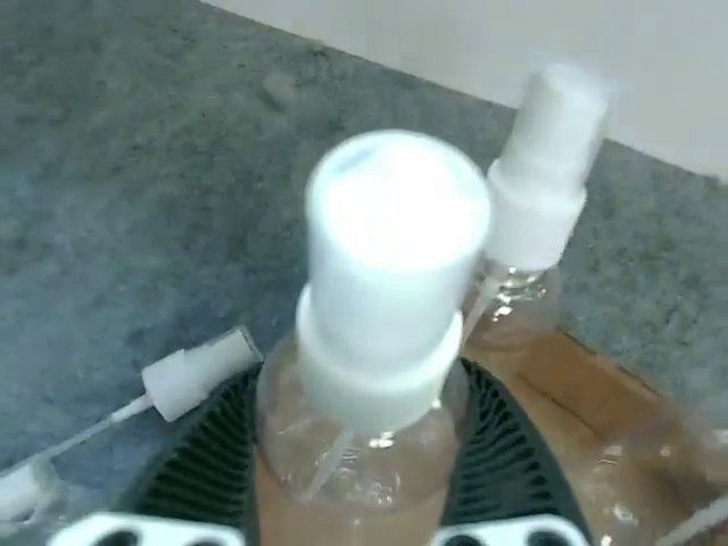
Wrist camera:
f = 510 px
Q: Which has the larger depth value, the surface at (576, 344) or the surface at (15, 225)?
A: The surface at (15, 225)
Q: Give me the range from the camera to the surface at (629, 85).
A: 252 millimeters
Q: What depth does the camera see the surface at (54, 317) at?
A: 217 millimeters
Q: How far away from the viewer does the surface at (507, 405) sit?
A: 104 millimeters
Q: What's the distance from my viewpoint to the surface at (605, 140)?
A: 278 millimeters
